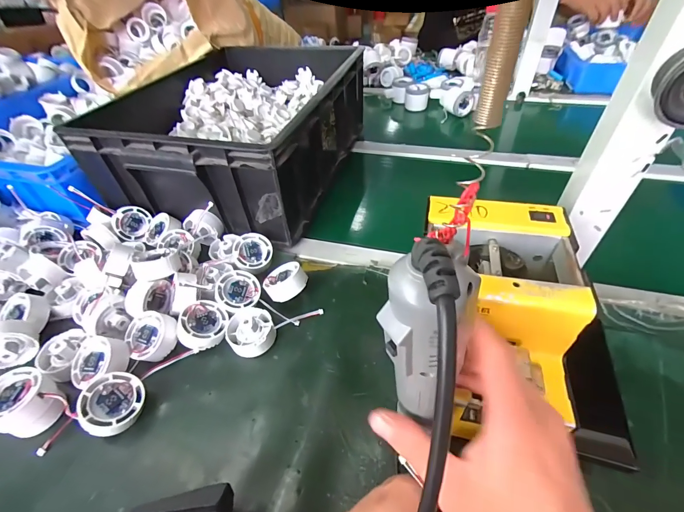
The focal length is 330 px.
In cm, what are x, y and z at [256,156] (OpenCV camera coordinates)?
(-10.4, -12.1, 40.7)

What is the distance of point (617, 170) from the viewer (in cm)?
29.8

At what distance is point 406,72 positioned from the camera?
1039mm

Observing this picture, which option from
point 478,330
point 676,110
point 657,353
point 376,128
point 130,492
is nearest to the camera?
point 478,330

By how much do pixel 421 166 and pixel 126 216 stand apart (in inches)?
33.28

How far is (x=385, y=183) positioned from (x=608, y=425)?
857mm

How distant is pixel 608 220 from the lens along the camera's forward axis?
33.2cm

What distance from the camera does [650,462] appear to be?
11.46 inches

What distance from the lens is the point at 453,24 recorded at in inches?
51.36

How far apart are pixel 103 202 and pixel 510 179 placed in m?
1.033

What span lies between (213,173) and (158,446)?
32.8 cm

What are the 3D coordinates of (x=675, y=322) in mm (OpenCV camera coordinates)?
(374, 75, 375)

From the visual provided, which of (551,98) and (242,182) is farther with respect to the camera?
(551,98)

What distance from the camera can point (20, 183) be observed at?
0.531 m

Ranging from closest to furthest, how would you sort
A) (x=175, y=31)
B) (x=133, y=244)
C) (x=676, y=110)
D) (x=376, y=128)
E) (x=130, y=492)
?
(x=676, y=110) < (x=130, y=492) < (x=133, y=244) < (x=175, y=31) < (x=376, y=128)

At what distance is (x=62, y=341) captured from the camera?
37.4cm

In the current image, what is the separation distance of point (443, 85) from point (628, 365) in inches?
29.53

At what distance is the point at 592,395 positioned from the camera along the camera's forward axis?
366mm

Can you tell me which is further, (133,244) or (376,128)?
(376,128)

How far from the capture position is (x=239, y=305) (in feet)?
1.358

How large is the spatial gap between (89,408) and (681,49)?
1.836 feet

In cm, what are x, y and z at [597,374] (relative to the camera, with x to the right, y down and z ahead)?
(28.1, 13.0, 36.8)
